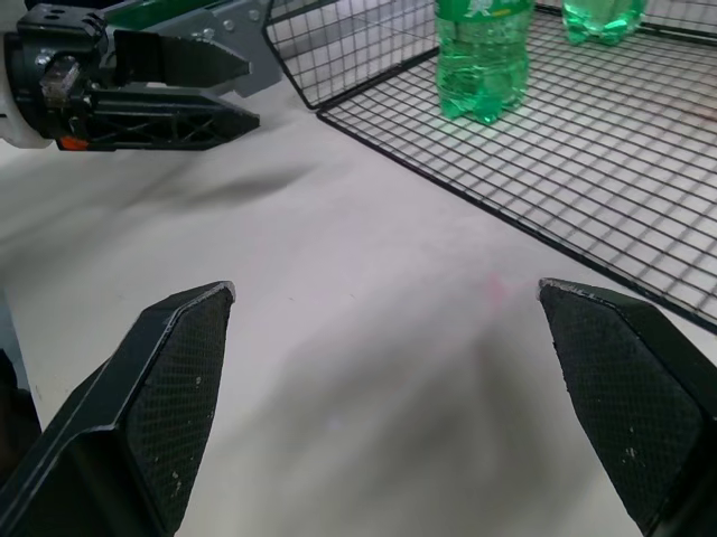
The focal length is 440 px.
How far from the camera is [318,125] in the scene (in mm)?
327

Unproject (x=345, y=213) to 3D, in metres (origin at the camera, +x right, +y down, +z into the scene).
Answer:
(-0.004, -0.031, 0.254)

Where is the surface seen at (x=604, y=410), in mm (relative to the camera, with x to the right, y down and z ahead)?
(45, 25, 78)

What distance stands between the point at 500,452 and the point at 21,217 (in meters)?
0.330

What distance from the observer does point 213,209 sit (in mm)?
273

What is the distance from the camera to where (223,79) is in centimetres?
28.4

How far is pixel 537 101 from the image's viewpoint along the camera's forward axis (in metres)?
0.312

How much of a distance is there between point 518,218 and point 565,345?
0.149 metres

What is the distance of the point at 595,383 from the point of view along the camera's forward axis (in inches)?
3.21

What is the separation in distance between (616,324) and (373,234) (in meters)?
0.169

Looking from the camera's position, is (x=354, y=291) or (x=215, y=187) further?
(x=215, y=187)

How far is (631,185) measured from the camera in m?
0.236

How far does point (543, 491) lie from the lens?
138mm

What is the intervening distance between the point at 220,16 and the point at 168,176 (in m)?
0.136

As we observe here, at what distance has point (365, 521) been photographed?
0.141 meters

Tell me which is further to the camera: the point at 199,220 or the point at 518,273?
the point at 199,220

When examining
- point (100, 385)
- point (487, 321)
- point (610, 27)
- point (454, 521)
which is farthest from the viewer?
point (610, 27)

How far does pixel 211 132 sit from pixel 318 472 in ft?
0.503

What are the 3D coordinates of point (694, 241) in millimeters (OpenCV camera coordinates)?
(158, -12, 203)

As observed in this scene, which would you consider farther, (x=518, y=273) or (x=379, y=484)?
(x=518, y=273)

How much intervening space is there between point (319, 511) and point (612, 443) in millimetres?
102

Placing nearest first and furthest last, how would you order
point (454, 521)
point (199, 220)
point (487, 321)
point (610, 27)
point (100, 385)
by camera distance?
point (100, 385) < point (454, 521) < point (487, 321) < point (199, 220) < point (610, 27)

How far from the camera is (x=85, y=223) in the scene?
28.4 centimetres
